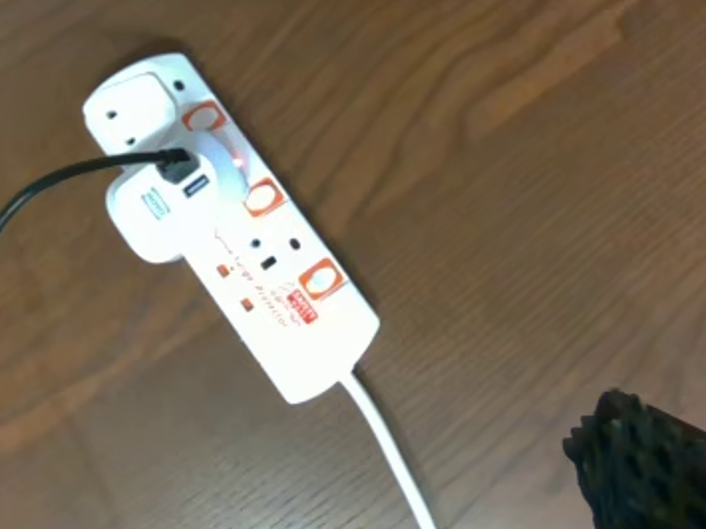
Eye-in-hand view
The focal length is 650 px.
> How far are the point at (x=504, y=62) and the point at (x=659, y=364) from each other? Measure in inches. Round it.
7 inches
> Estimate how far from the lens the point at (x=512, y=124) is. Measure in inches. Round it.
15 inches
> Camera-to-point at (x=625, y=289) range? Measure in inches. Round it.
15 inches
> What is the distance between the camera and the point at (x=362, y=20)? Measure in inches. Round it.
15 inches
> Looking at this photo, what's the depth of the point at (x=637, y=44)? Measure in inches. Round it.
15 inches
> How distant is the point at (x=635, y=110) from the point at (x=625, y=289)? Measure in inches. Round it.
4 inches
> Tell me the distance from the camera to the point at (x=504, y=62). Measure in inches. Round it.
15 inches
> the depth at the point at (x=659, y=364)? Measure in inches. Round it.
15 inches
